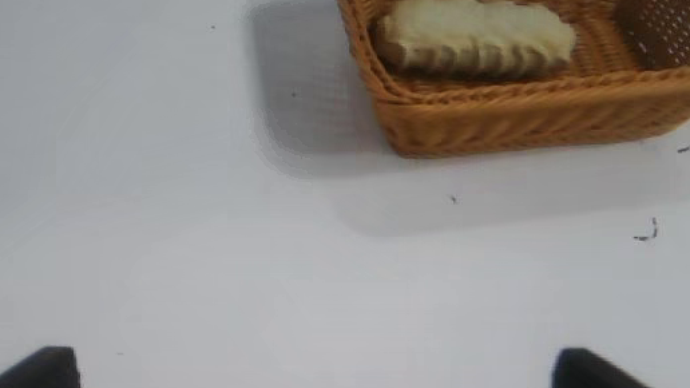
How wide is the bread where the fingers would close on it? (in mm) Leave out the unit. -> 54
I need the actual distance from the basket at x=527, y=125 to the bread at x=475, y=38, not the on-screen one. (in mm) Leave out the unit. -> 74
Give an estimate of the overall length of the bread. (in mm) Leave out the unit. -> 131
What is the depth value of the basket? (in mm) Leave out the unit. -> 408
